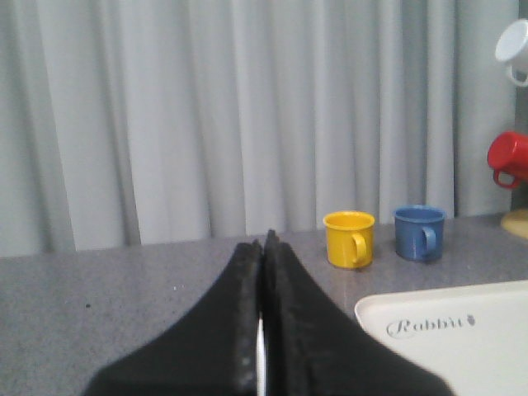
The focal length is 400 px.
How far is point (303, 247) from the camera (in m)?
0.69
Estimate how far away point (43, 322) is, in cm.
52.3
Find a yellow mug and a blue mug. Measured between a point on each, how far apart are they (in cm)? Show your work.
Yellow mug: pixel (349, 228), depth ≈ 57.9 cm
Blue mug: pixel (418, 223), depth ≈ 58.9 cm
Difference across the image ≈ 10.2 cm
Depth difference = 58.9 − 57.9 = 1.0 cm
Distance = √(difference across the image² + depth difference²) = √(10.2² + 1.0²) = 10.2 cm
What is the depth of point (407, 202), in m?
0.77
